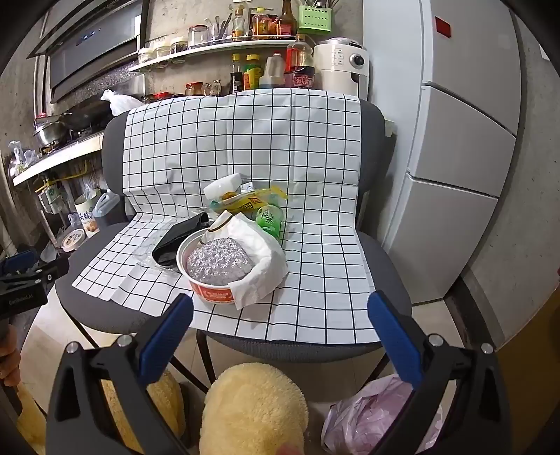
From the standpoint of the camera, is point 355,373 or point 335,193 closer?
point 335,193

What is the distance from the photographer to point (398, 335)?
0.073 meters

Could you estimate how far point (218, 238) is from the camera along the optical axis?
15.18 inches

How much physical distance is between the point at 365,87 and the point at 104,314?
0.980 metres

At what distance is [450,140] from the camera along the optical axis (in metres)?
0.405

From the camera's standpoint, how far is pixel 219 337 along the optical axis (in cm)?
30.6

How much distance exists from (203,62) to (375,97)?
2.543ft

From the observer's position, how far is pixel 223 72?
748 mm

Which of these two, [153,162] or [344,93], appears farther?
[344,93]

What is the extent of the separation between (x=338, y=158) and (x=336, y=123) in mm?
94

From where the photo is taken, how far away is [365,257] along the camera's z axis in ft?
1.505

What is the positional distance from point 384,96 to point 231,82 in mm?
640

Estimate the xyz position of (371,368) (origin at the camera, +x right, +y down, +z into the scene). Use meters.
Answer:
(0.351, 0.504, 0.657)

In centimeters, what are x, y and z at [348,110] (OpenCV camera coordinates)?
(17.8, -32.1, 46.6)

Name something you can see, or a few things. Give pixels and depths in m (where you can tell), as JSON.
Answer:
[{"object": "yellow wrapper", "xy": [250, 201], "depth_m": 0.486}, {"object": "crumpled foil ball", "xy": [219, 264], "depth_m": 0.327}, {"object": "green tea bottle", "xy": [270, 217], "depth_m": 0.469}, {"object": "pale pink bag", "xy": [371, 417]}, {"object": "red paper bowl", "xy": [214, 294], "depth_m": 0.305}, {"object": "grey chair", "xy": [385, 291]}]

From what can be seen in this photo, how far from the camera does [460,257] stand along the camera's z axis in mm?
677

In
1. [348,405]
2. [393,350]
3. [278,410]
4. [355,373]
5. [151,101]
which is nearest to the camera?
[393,350]

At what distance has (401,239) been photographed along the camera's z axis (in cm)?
60.8
